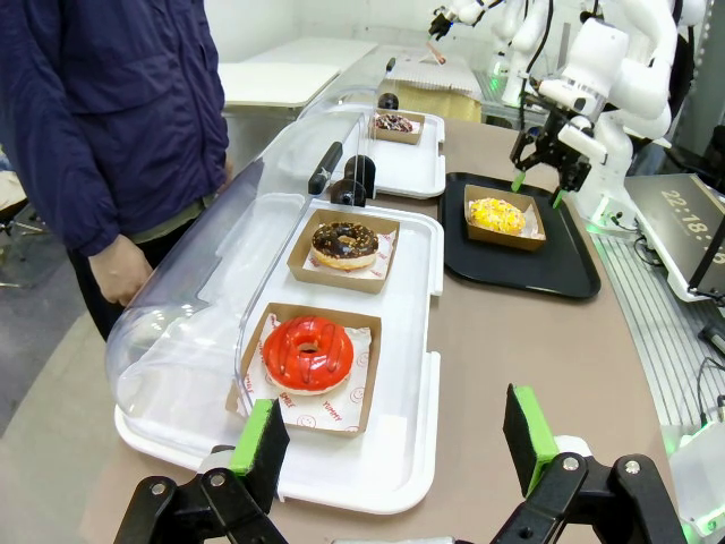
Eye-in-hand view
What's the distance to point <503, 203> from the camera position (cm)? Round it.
67 centimeters
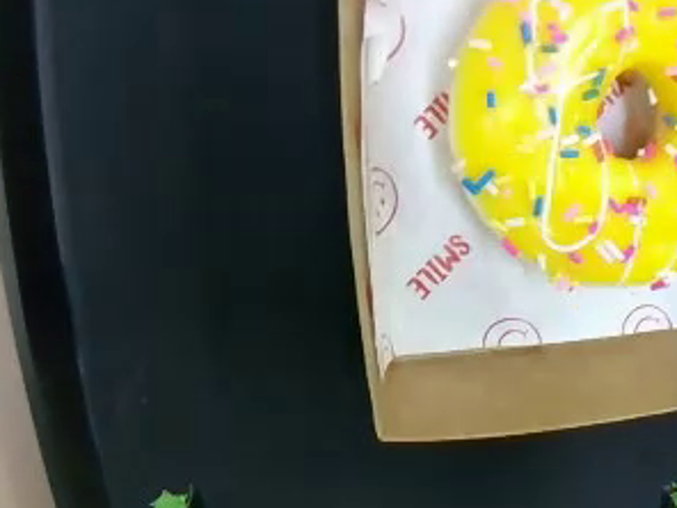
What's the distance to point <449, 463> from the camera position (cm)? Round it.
25 centimeters
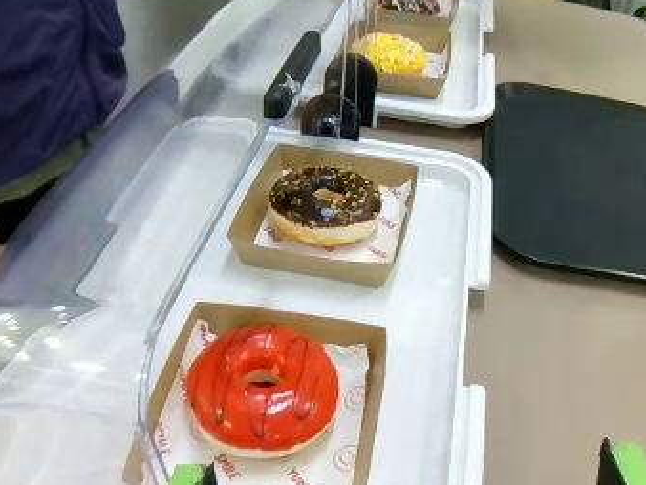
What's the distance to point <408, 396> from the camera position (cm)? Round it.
45 centimeters
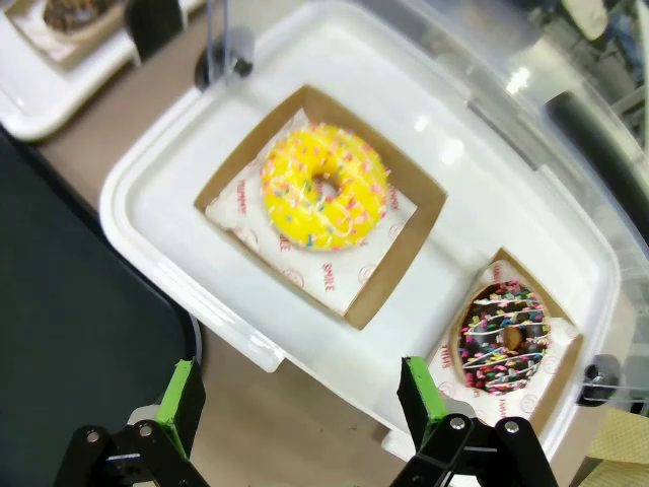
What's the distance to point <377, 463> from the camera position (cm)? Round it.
26 centimeters
